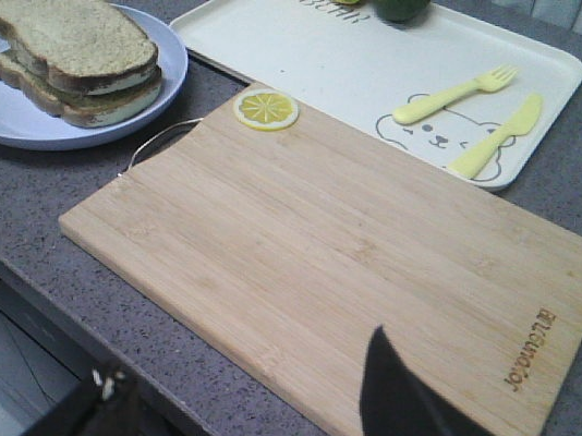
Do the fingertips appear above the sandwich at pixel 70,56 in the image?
no
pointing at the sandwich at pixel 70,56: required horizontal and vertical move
14.2 cm left; 6.3 cm up
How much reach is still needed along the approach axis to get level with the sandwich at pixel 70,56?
37.5 cm
